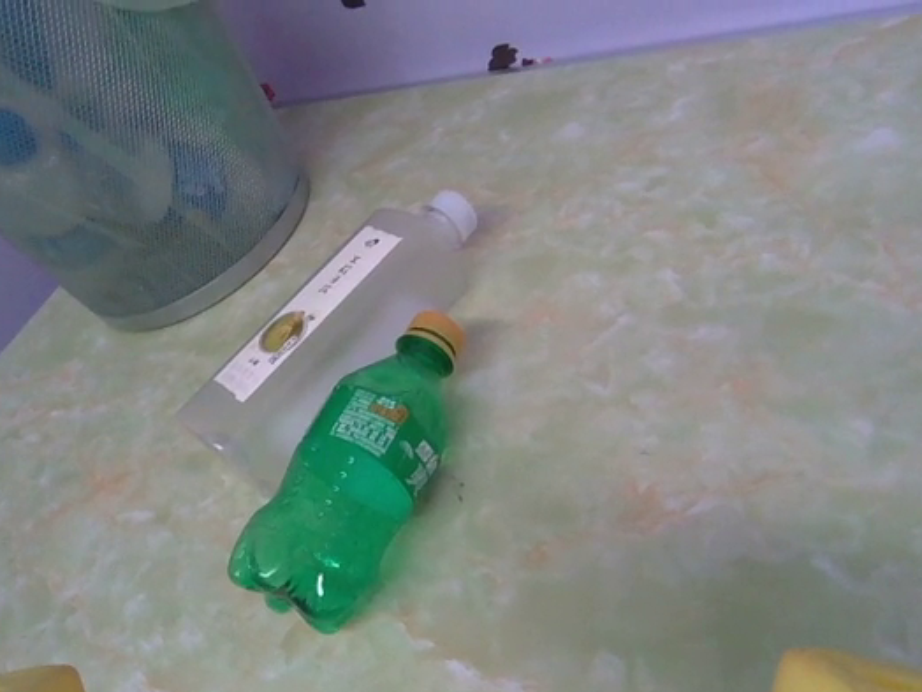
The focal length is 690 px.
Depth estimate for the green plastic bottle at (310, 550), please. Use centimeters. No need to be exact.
28 centimeters.
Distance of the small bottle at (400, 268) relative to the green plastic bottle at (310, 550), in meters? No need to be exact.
0.16 meters.
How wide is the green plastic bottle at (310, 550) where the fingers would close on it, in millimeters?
57 millimeters.
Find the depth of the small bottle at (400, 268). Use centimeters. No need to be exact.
37 centimeters.
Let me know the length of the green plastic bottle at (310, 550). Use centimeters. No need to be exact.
16 centimeters.
